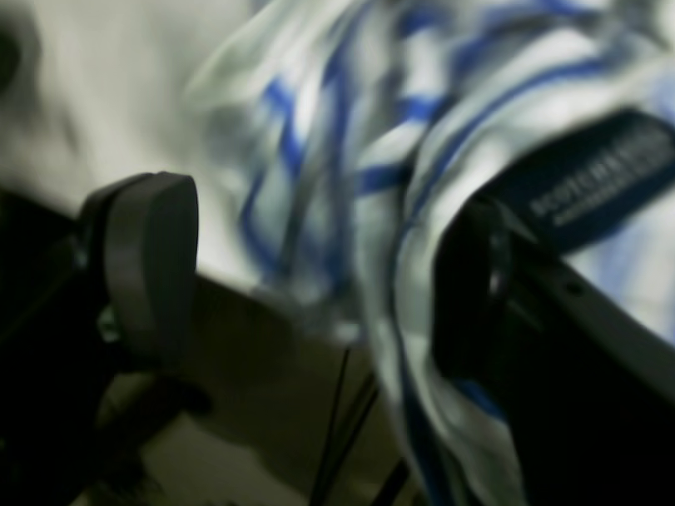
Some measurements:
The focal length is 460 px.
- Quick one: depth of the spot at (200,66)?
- 8.4 in
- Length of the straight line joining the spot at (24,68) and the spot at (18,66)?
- 0.2 in
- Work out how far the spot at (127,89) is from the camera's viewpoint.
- 9.3 in
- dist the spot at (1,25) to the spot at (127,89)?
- 4.1 in
